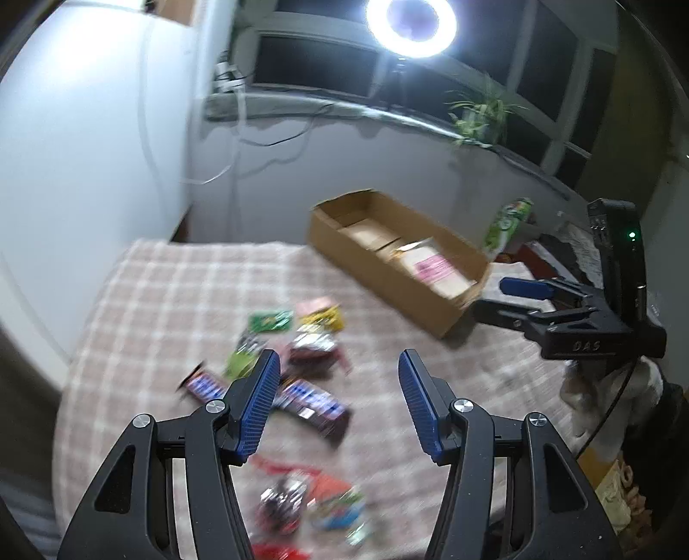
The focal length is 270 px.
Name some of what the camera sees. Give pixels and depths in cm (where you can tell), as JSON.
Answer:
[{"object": "box", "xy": [345, 241], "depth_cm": 34.7}, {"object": "ring light", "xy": [411, 26]}, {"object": "pink checked cloth", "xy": [173, 301], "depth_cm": 27.8}, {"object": "green carton", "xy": [507, 223], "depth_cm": 87.0}]

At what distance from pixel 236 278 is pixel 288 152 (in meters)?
0.489

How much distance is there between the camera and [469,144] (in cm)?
69.9

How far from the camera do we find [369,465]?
0.638 feet

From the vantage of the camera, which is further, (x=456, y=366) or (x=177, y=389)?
(x=456, y=366)

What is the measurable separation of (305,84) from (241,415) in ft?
5.007

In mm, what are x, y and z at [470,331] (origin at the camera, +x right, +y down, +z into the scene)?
(187, 65, 344)

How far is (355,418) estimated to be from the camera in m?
0.228

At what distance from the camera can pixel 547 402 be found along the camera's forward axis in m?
0.262

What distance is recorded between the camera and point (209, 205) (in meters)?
0.712

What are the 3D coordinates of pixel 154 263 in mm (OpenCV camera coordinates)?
(-264, -32, 310)

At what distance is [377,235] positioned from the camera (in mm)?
462

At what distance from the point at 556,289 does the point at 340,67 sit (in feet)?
4.824

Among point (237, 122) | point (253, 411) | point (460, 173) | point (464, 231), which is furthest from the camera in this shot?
point (464, 231)

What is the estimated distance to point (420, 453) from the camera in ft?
0.684

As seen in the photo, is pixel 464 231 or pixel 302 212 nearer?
pixel 302 212

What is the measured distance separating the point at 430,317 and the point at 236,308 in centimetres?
23.5

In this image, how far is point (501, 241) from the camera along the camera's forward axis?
914 millimetres
